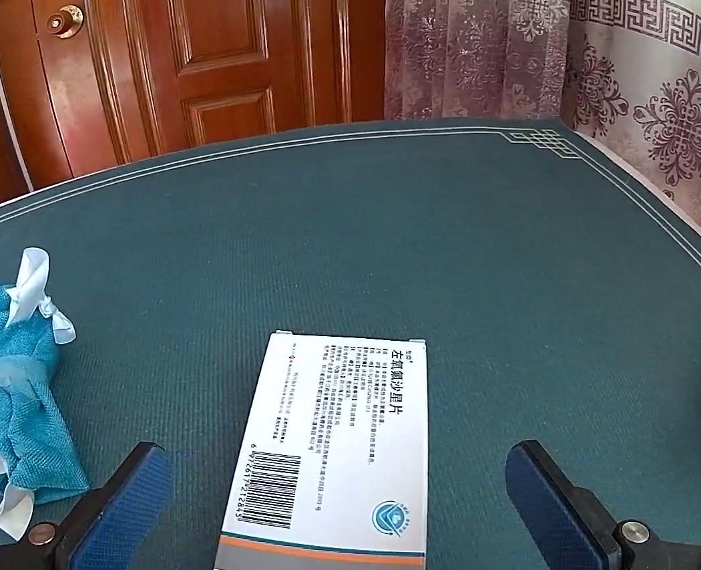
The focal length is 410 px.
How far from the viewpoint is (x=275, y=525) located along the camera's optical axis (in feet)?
0.35

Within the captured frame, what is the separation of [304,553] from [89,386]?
0.443 ft

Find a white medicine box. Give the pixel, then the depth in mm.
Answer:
(332, 464), 124 mm

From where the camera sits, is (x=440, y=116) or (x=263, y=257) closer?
(x=263, y=257)

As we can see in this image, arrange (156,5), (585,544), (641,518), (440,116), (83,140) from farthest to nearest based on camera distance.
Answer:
1. (83,140)
2. (156,5)
3. (440,116)
4. (641,518)
5. (585,544)

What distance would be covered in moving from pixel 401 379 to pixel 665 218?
0.32m

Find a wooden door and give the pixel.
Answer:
(205, 3)

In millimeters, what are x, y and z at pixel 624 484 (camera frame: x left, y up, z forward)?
(-116, -80, 129)

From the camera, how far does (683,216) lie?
299mm

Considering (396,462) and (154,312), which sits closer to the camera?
(396,462)

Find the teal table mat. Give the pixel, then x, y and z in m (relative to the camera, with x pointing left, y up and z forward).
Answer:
[405, 230], at (-0.034, 0.034, 0.256)

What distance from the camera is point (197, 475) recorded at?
13.9 centimetres

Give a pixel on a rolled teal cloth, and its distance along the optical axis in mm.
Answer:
[18,391], 124 mm

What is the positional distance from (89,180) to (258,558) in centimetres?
38.2

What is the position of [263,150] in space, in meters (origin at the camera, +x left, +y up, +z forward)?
(0.077, 0.121, 0.350)

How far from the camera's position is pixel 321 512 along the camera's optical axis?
112mm

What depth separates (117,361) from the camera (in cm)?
17.9

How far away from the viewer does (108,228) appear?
0.27 m

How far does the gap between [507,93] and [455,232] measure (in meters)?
0.31

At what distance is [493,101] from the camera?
46.3cm

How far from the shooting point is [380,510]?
11.2 centimetres
